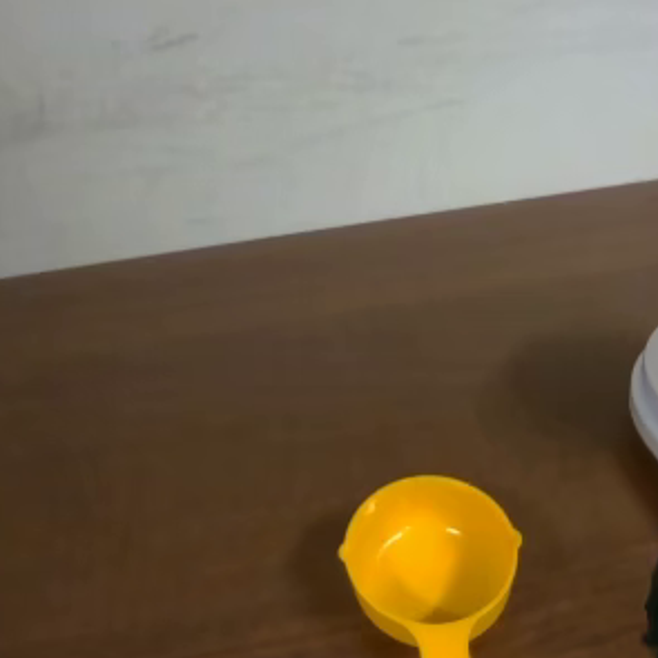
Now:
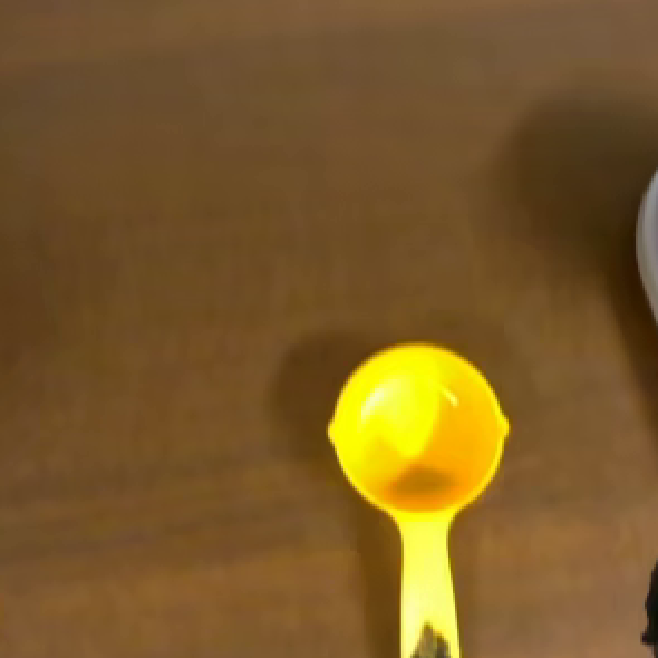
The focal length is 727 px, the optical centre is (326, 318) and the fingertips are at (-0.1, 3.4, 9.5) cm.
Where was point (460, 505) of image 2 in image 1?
[480, 616]
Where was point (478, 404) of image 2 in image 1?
[489, 522]
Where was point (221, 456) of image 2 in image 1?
[238, 614]
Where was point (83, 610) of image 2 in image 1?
out of view
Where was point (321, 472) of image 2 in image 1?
[338, 624]
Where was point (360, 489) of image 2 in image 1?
[373, 607]
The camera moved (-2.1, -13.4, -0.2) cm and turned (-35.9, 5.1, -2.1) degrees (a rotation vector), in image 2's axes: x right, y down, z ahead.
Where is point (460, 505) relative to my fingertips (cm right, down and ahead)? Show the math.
In image 1: (480, 616)
Lens distortion: small
With the camera's turn undone = (480, 616) rotated by (35.9, -5.1, 2.1) degrees = (404, 145)
Disparity in y = 145 − 505 = -360 px
Pixels from centre = 145 − 318 = -173 px
Depth = (focal length × move down − pixels from centre × move ahead) / disparity = (727 × (-13.4) − (-173) × (-0.2)) / (-360) = (-9741.8 − 34.6) / (-360) = -9776.4 / (-360) = 27.2 cm
Right of the camera = (x − centre x) × depth / focal length = (460 − 326) × 27.2 / 727 = 5.0 cm
Down from the camera = (y − centre y) × depth / focal length = (505 − 318) × 27.2 / 727 = 7.0 cm
From the fingertips = (right, down, depth) − fingertips = (5.0, 7.0, 27.2) − (-0.1, 3.4, 9.5) = (5.1, 3.6, 17.7) cm
Would the fingertips close on that exact spot? no
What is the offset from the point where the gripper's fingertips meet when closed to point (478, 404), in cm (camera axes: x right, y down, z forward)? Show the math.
In image 1: (489, 522)
Lens distortion: small
With the camera's turn undone = (489, 522) rotated by (35.9, -5.1, 2.1) degrees = (424, 55)
Disparity in y = 55 − 404 = -349 px
Pixels from centre = 55 − 318 = -263 px
Depth = (focal length × move down − pixels from centre × move ahead) / disparity = (727 × (-13.4) − (-263) × (-0.2)) / (-349) = (-9741.8 − 52.6) / (-349) = -9794.4 / (-349) = 28.1 cm
Right of the camera = (x − centre x) × depth / focal length = (478 − 326) × 28.1 / 727 = 5.9 cm
Down from the camera = (y − centre y) × depth / focal length = (404 − 318) × 28.1 / 727 = 3.3 cm
From the fingertips = (right, down, depth) − fingertips = (5.9, 3.3, 28.1) − (-0.1, 3.4, 9.5) = (6.0, -0.1, 18.6) cm
Would the fingertips close on that exact spot? no
